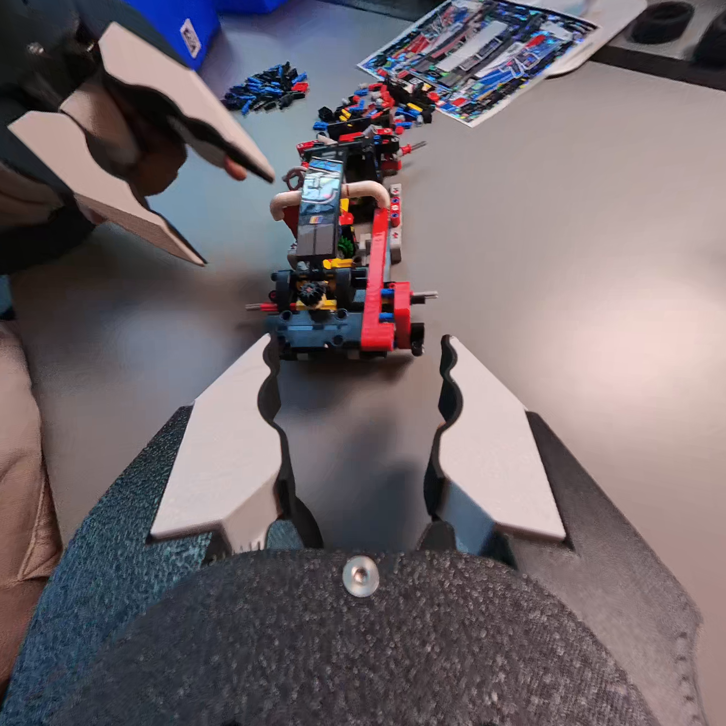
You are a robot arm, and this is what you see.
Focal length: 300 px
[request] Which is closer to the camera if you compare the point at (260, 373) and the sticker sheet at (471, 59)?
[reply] Should be the point at (260, 373).
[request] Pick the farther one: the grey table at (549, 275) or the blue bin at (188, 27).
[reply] I'd go with the blue bin.
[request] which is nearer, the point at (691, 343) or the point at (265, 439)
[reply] Should be the point at (265, 439).
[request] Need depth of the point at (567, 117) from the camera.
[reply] It's roughly 26.7 centimetres from the lens.
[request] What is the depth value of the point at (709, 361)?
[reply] It's roughly 16.3 centimetres from the lens.
